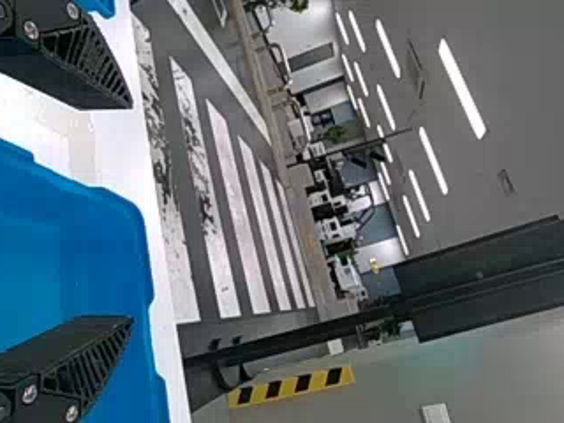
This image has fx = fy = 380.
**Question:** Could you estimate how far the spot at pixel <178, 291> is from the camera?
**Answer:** I'd estimate 221.2 cm.

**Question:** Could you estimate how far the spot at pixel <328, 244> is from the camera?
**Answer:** I'd estimate 973.6 cm.

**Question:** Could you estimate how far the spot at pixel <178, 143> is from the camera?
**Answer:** I'd estimate 289.1 cm.

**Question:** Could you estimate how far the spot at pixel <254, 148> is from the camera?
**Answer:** I'd estimate 566.3 cm.

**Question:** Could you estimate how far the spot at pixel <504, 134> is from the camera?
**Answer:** I'd estimate 385.9 cm.

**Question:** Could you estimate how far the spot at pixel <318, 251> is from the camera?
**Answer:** I'd estimate 764.7 cm.

